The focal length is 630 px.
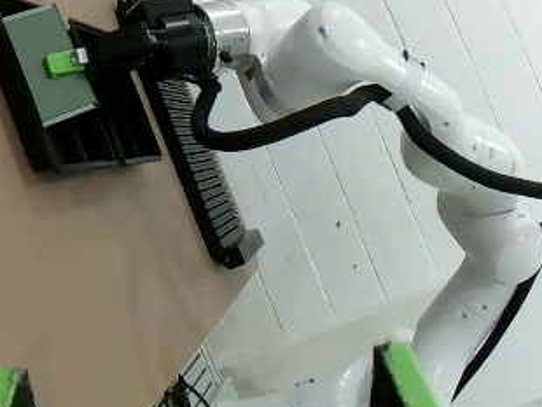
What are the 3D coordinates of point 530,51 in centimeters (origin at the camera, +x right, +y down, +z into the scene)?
(89.5, -50.8, 200.4)

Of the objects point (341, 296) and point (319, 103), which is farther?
point (341, 296)

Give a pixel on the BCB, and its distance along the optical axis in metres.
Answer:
(41, 82), 0.566 metres

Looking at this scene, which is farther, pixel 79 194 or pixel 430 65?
pixel 430 65

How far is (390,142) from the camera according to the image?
2.08 m

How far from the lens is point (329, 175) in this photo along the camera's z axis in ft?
6.96

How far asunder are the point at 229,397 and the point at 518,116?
1.41 metres

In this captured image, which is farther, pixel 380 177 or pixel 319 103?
pixel 380 177

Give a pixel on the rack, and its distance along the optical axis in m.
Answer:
(198, 166), 1.002 m

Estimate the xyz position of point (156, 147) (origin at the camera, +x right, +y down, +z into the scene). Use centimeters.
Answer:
(-15.0, -7.3, 82.1)

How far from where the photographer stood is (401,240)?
2102mm

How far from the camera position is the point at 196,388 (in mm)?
1044

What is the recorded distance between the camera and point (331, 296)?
7.069 ft

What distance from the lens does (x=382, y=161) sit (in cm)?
208.9

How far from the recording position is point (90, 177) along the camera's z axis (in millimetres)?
669

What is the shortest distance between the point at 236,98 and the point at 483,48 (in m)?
0.87

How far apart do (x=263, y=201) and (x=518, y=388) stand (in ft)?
3.74

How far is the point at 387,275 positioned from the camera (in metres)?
2.12

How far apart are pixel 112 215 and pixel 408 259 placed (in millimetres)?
1564
